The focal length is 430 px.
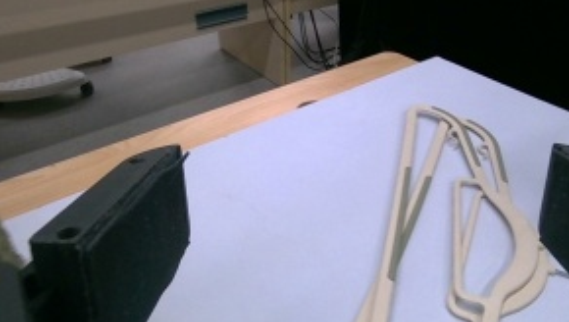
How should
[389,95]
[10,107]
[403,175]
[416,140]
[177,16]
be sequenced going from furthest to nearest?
1. [10,107]
2. [177,16]
3. [389,95]
4. [416,140]
5. [403,175]

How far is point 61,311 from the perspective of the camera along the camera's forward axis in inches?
2.61

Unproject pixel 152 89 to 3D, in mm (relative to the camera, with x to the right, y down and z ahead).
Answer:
(-576, -316, 1909)

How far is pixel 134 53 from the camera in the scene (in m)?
2.208

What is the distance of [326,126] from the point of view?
520mm

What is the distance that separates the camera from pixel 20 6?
1.236 meters

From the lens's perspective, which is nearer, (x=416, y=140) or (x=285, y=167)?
(x=285, y=167)

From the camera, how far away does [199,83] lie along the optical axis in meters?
1.933

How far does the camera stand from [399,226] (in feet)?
1.244

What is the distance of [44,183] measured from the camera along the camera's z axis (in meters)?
0.479

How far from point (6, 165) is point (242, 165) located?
1353mm

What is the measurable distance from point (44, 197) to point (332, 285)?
1.034 ft

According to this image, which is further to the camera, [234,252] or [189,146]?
[189,146]

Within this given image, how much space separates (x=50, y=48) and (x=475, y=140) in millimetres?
1295

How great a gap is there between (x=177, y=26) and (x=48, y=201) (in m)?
1.175

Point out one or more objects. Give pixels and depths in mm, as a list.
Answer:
- pale sheet (297, 191): 428 mm
- wooden table (199, 128): 562 mm

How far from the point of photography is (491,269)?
34.2 cm

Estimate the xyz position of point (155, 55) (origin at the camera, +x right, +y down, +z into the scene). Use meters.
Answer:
(-0.644, -0.533, 2.190)
